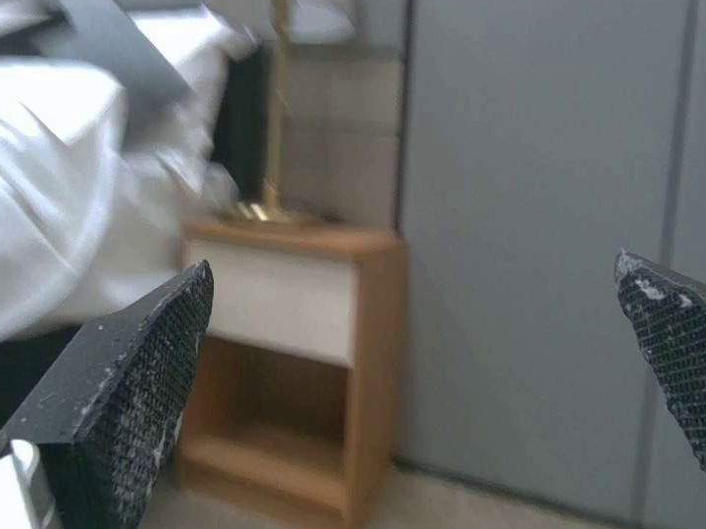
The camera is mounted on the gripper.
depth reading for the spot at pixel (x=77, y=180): 66.0 cm
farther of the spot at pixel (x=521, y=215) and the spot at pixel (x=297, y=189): the spot at pixel (x=297, y=189)
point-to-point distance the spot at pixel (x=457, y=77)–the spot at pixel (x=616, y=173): 34.5 cm
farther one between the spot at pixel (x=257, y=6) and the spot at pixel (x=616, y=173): the spot at pixel (x=257, y=6)
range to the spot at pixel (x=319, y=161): 112.6 cm
